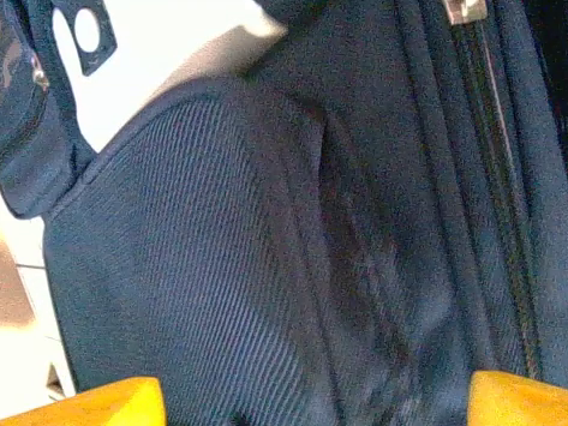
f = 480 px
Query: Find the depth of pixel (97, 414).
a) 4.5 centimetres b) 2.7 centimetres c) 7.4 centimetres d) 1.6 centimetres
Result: c)
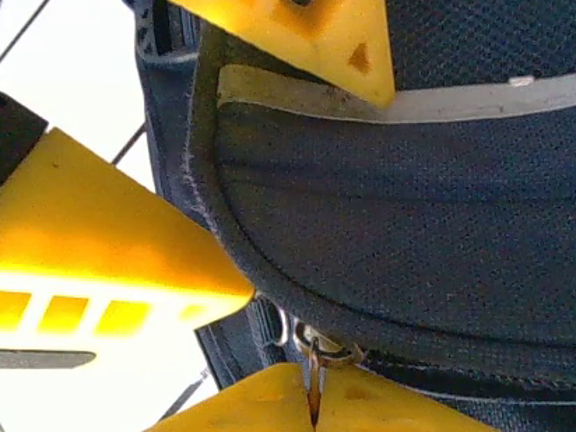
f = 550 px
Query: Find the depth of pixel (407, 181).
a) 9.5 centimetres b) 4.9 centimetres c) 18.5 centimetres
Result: a)
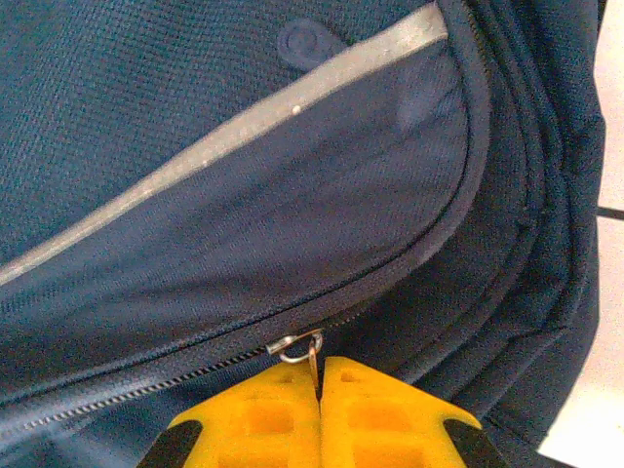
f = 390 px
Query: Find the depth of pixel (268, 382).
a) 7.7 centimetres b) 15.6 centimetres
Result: a)
